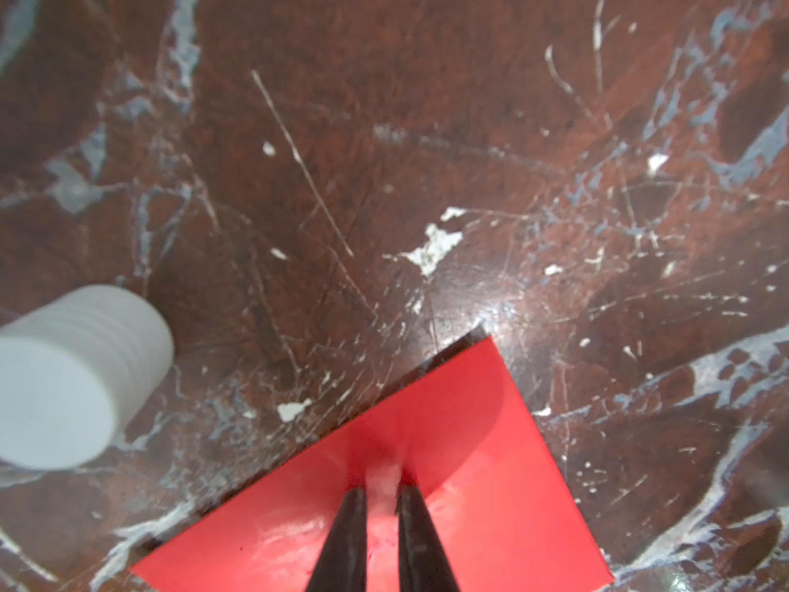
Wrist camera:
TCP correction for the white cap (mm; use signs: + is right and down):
(-52, -54)
